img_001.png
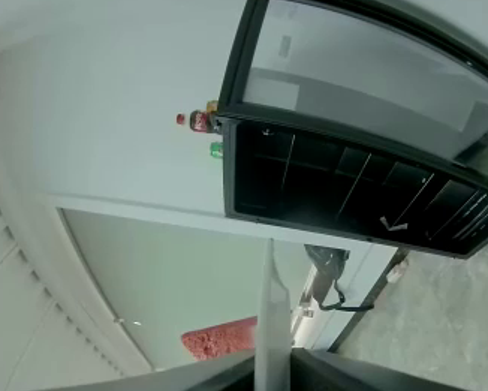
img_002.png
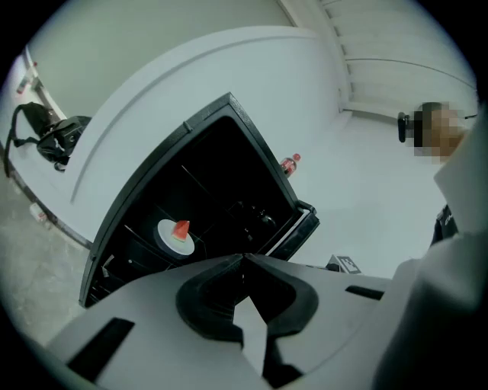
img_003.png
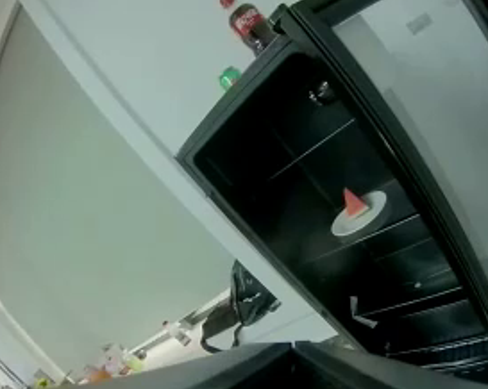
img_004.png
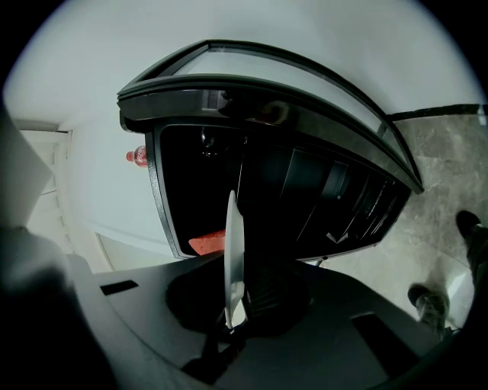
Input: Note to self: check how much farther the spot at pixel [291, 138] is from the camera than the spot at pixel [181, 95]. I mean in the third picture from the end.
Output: The spot at pixel [291, 138] is farther by 354 mm.
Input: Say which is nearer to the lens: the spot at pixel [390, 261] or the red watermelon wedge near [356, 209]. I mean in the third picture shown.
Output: Pretty sure it's the red watermelon wedge near [356, 209].
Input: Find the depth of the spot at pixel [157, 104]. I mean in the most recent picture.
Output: About 97 mm from the camera.
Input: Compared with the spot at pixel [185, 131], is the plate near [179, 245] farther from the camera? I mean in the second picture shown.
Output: yes
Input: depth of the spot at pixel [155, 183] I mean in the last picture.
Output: Close to 196 mm.
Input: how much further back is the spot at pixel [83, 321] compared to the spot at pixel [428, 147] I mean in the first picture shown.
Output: Something like 1745 mm.
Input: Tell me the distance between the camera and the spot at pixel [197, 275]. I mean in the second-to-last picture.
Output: About 1461 mm from the camera.
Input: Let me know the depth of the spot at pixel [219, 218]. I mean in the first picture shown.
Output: 1297 mm or so.
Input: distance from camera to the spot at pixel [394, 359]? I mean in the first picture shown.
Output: 1010 mm or so.
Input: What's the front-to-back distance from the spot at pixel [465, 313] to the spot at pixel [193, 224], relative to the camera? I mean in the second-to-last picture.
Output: By about 665 mm.
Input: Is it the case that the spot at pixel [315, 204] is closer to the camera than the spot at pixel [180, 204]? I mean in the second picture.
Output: no
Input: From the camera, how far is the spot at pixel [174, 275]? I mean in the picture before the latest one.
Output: Estimated at 1521 mm.
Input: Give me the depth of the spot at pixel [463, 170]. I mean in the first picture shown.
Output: Depth: 436 mm.
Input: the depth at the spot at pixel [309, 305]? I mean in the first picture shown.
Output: 1693 mm.
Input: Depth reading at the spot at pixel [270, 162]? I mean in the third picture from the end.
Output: Roughly 269 mm.
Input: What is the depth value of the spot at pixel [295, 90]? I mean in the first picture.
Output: Somewhere near 509 mm.
